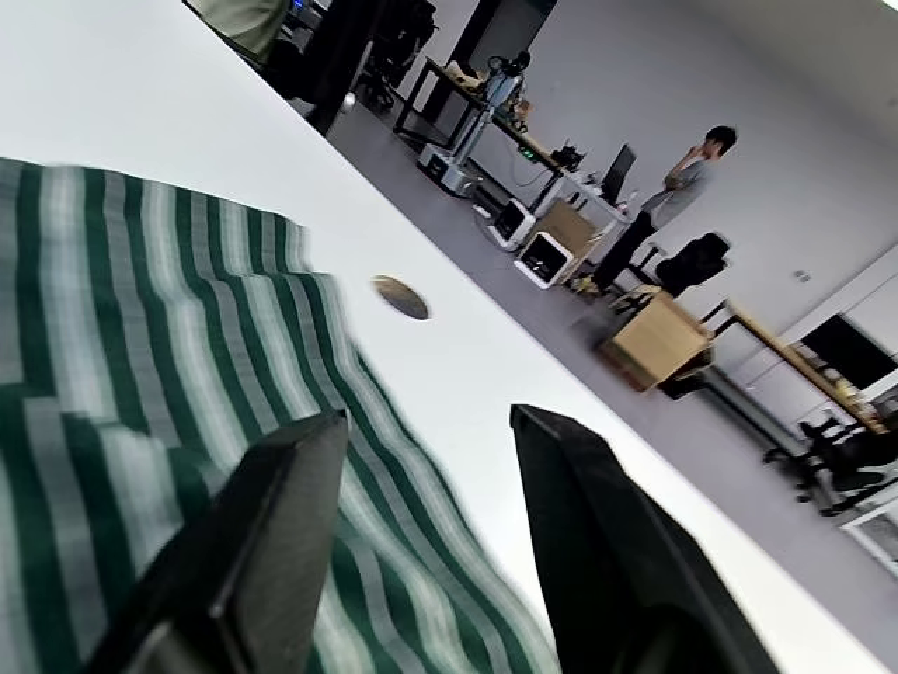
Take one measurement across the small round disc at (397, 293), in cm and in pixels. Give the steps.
Real span ≈ 5.9 cm
Edges: (375, 277), (430, 318)
Apparent span = √((430 − 375)² + (318 − 277)²) = 69 px
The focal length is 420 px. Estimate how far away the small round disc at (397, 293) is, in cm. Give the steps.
Depth = focal length × real span ÷ apparent span = 420 × 5.9 ÷ 69 = 35.9 cm
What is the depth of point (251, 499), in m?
0.063
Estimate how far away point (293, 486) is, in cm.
6.8
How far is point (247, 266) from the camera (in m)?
0.255
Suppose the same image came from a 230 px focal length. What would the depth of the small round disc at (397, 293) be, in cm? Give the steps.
Depth = focal length × real span ÷ apparent span = 230 × 5.9 ÷ 69 = 19.7 cm
